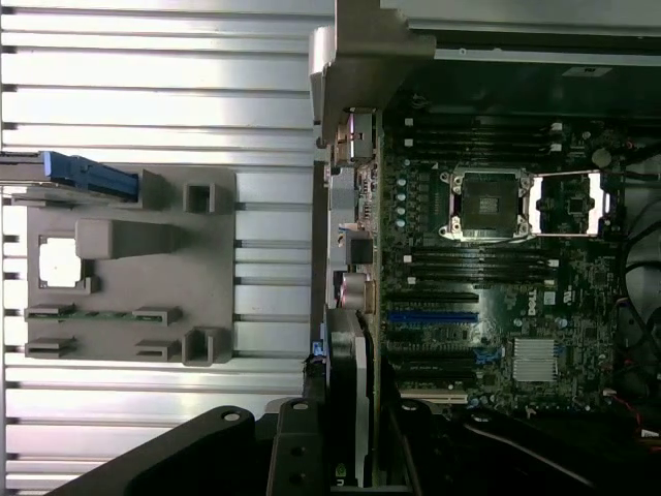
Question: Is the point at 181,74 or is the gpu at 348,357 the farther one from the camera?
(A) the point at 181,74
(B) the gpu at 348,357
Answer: A

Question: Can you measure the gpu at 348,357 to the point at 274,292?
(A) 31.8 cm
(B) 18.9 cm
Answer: A

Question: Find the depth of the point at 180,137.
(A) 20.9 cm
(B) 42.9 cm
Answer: B

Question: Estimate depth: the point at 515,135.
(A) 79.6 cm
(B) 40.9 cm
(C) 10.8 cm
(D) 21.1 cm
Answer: B

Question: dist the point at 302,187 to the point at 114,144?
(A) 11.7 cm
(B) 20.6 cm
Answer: B

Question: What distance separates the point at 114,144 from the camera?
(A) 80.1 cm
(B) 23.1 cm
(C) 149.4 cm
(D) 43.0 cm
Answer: D

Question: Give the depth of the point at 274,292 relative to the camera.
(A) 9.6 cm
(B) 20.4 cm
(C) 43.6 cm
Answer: C

